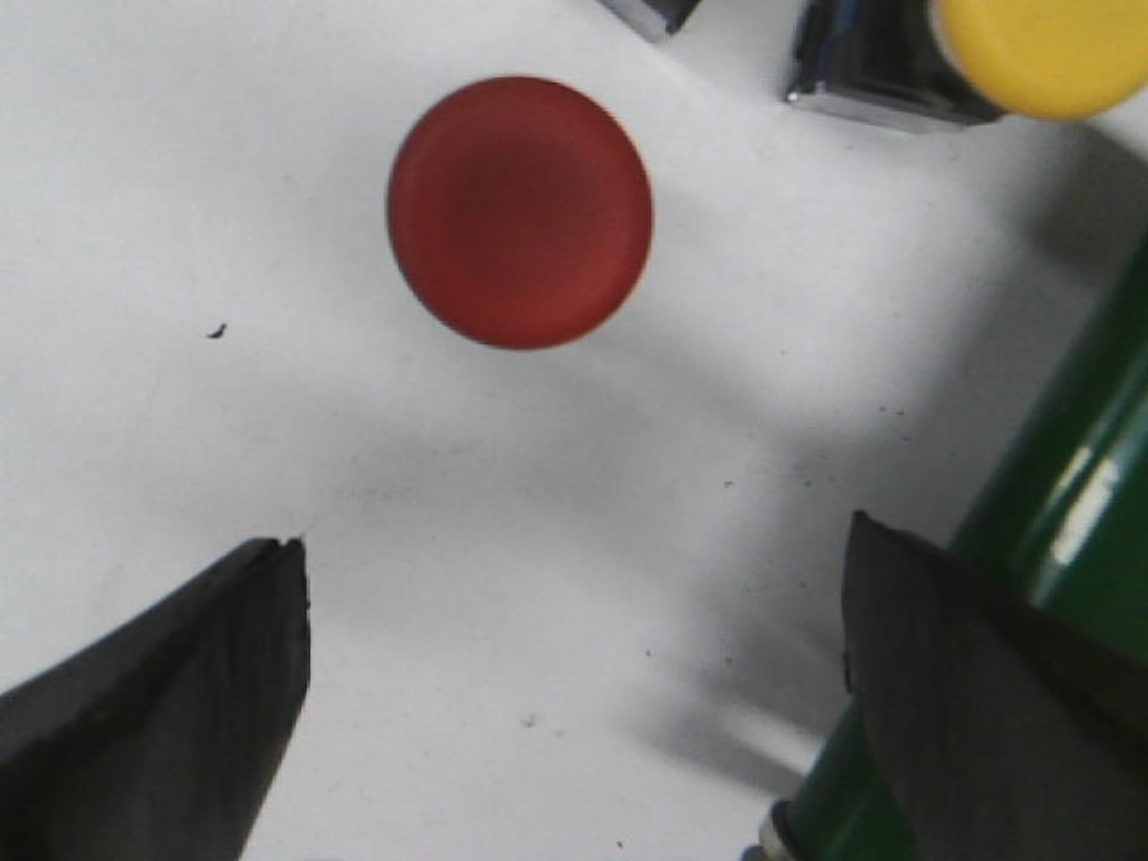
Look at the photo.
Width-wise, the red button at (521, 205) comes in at 3.8 centimeters.
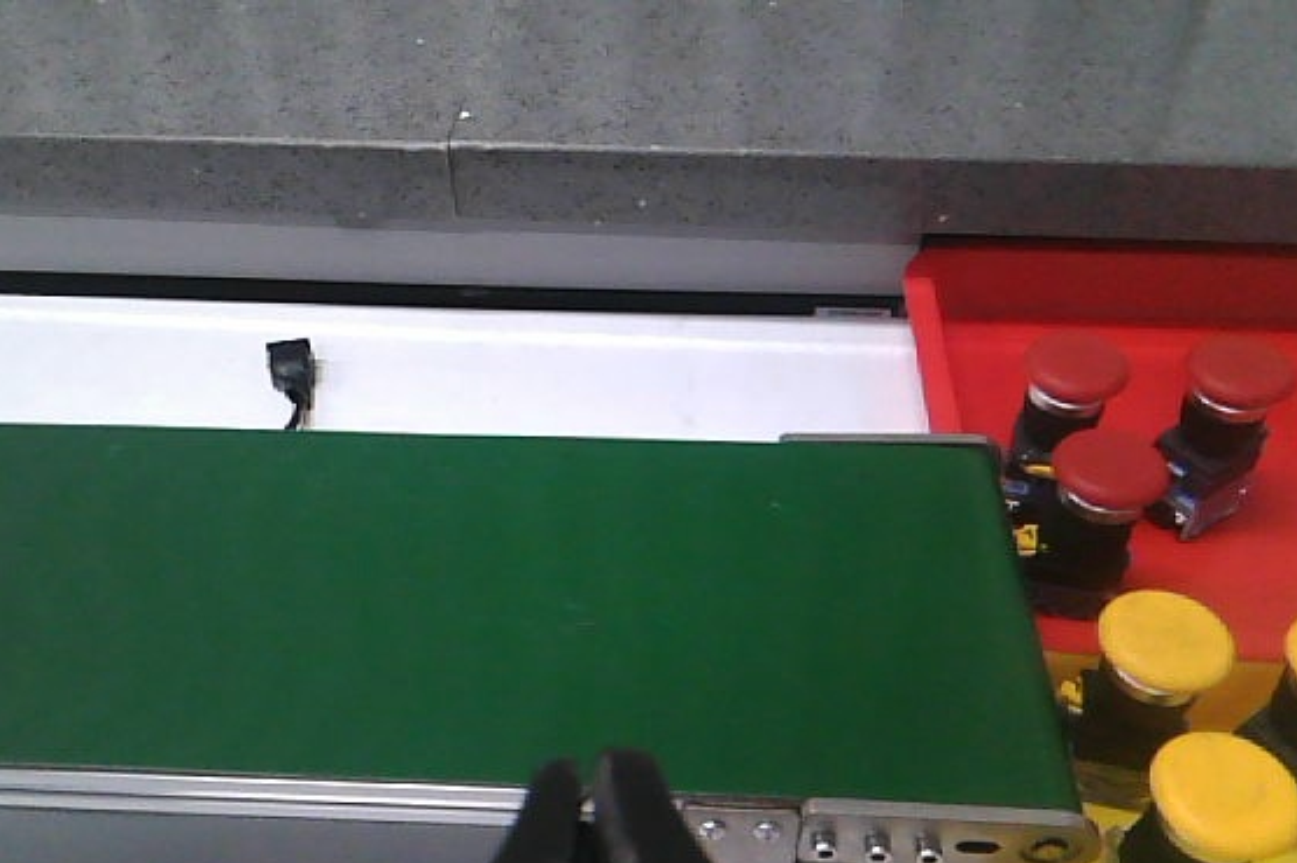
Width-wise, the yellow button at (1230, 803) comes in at 3.7 centimeters.
